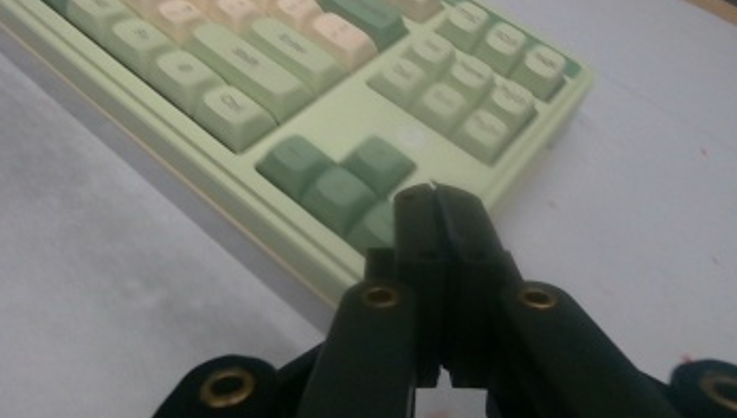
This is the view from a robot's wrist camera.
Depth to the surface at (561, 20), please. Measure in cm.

The camera is 28cm from the surface at (561, 20).

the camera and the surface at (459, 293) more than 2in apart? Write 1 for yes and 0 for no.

1

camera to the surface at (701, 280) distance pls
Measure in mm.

Roughly 181mm from the viewpoint.

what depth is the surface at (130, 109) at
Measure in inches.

6in, roughly.

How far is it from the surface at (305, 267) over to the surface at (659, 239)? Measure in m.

They're about 0.15m apart.

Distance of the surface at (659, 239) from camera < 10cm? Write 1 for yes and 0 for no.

0

